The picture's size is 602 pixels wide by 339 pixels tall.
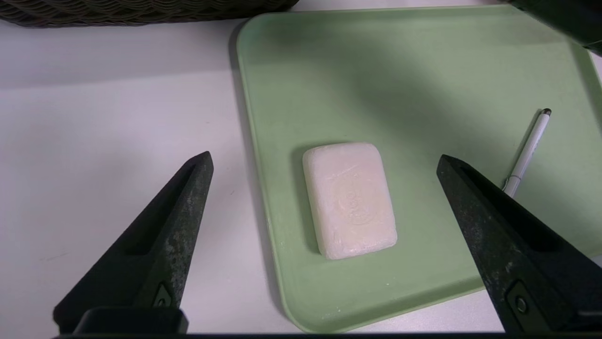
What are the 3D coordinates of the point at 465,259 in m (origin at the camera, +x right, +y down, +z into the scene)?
(0.146, 0.078, 0.266)

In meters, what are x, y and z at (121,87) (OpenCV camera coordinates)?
(-0.144, -0.067, 0.242)

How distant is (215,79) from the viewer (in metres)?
0.26

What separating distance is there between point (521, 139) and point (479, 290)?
0.524 feet

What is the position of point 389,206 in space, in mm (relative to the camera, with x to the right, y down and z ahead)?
(69, 27, 234)

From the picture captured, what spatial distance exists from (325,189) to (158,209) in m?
0.15

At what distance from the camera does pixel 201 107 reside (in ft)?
0.82

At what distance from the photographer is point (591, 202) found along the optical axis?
11.98 inches

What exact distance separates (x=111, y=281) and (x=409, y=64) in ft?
1.00

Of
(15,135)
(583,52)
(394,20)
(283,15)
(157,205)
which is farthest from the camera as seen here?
(583,52)

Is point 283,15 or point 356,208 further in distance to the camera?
point 283,15

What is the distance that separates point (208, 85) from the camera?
0.26m

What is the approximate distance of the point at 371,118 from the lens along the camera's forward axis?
0.28m

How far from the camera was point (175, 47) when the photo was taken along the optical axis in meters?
0.26

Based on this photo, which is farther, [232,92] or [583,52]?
[583,52]

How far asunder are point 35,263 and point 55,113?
0.11 metres

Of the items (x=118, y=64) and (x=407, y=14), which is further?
(x=407, y=14)

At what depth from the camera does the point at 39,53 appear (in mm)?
236

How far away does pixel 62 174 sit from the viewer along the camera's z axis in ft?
0.73

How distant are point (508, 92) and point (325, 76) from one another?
198 millimetres

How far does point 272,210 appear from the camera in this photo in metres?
0.24

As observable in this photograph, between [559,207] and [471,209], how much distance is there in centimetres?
28.1

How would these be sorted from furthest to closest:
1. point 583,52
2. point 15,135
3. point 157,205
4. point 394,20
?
1. point 583,52
2. point 394,20
3. point 15,135
4. point 157,205
